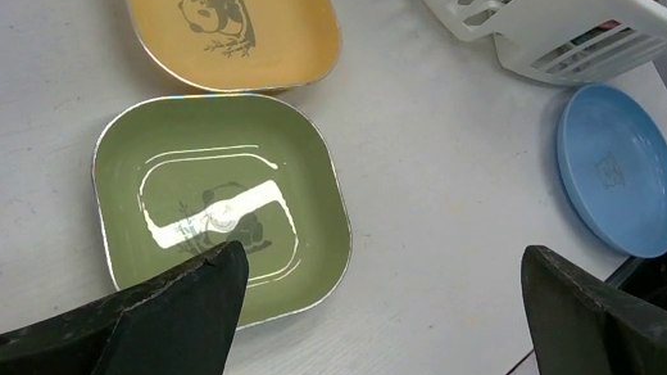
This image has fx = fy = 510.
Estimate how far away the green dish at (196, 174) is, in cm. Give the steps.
Real span ~ 14.3 cm
Edge pixels: (101, 229), (339, 189)
Span in the image = sqrt((339 - 101)**2 + (229 - 189)**2) = 241 px
Distance from the camera = focal length * real span / span in the image = 510 * 14.3 / 241 = 30.3 cm
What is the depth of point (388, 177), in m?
0.409
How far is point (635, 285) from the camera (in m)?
0.532
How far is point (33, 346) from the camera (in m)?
0.073
